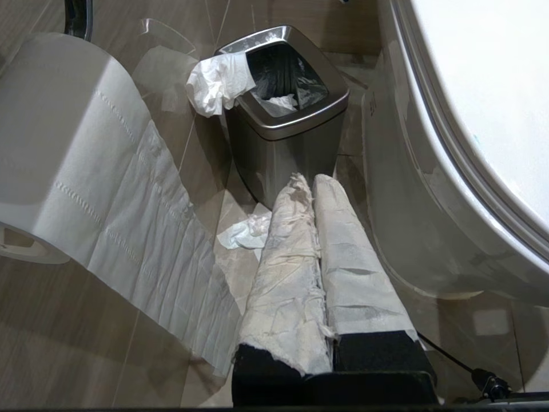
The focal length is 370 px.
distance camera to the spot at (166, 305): 29.9cm
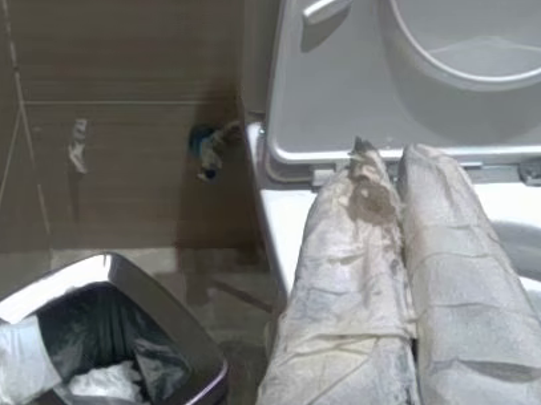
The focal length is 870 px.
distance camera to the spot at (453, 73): 76.1cm
